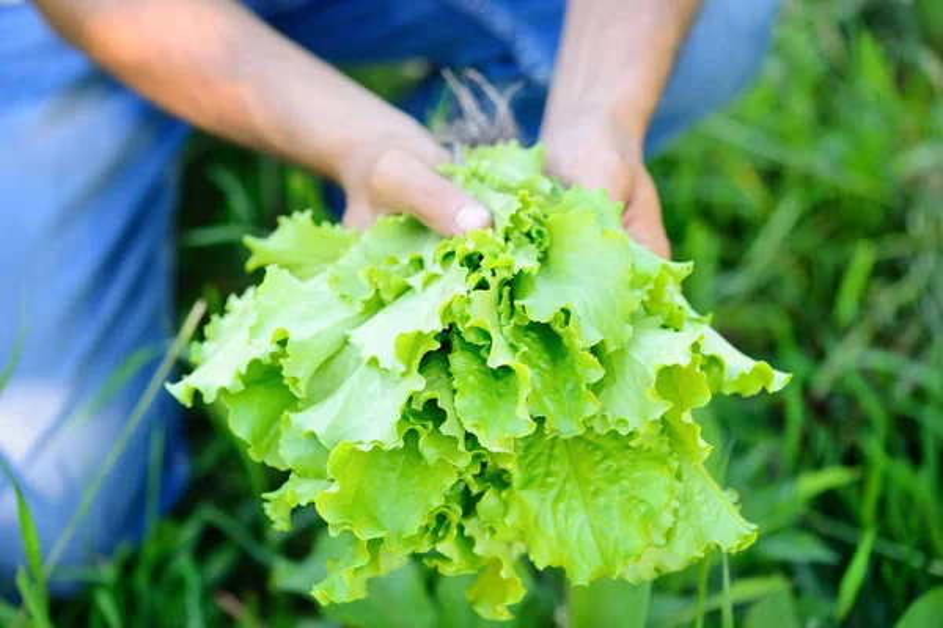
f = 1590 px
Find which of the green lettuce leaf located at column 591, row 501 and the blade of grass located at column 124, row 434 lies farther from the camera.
blade of grass
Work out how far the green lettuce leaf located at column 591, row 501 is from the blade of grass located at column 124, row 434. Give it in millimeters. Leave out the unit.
262
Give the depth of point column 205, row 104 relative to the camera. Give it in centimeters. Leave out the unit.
89
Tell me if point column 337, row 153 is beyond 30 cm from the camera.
Yes
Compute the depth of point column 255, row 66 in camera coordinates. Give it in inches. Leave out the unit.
34
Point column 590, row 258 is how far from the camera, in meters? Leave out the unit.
0.72
